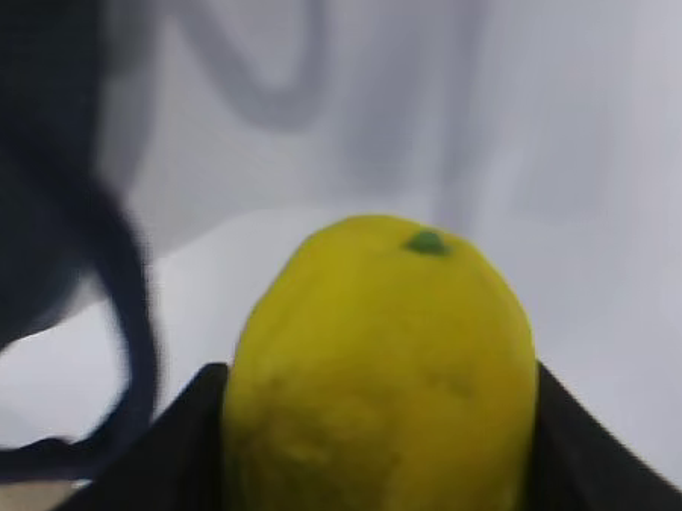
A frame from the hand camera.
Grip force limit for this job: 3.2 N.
Q1. Let me check the distance from the spot at pixel <566, 492> to the lemon near <379, 426>. Measure in inches. Leave out the unit.
A1. 0.9

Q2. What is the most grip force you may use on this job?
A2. 3.2 N

Q3. For this image, is the spot at pixel <447, 223> less than 7 inches away from the camera?
A3. No

Q4. What depth would a depth sensor at the camera report for the lemon near <379, 426>? Measure in inches. Leave out the unit.
A4. 3.6

Q5. What distance is the spot at pixel <322, 341> from the camera at? Measure in inches. Leave out the unit.
A5. 3.8

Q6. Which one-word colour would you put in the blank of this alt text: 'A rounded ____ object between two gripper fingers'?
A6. Yellow

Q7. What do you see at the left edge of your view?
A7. It is a dark, blurry object with a curved loop like a cup handle.

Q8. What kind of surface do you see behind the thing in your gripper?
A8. A plain, whitish surface

